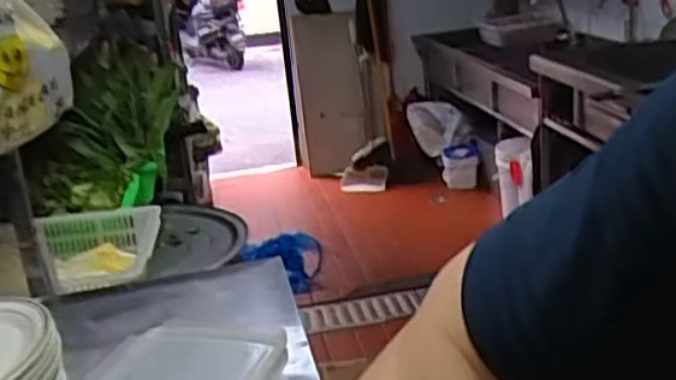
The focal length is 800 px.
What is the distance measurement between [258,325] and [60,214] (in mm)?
754

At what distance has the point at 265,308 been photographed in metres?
1.21

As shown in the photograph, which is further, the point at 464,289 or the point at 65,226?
the point at 65,226

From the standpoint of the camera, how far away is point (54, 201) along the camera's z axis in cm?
179.6

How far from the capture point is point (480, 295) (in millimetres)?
348

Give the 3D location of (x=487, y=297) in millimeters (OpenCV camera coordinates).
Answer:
(65, 47, 344)

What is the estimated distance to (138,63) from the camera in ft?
7.47

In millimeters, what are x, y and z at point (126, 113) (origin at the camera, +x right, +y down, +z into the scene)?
(-549, -201, 2160)

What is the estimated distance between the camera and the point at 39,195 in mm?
1789

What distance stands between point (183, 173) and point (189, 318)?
159.5 centimetres

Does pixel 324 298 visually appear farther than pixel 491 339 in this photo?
Yes

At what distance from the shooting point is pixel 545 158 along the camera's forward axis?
9.278ft

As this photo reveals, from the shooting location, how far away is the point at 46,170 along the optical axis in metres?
1.93

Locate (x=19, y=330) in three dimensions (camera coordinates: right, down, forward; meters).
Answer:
(-0.387, 0.171, 1.027)

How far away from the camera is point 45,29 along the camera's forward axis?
1198mm

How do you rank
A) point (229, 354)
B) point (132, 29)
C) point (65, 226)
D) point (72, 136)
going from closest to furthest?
point (229, 354)
point (65, 226)
point (72, 136)
point (132, 29)

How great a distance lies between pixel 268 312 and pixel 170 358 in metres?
0.18

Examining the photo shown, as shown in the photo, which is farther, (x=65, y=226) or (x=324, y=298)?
(x=324, y=298)

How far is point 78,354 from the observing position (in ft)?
3.62

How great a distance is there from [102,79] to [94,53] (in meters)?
0.11

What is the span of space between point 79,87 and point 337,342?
40.75 inches

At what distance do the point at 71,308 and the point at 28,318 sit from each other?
0.19 metres

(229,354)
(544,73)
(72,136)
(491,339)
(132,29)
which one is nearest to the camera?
(491,339)
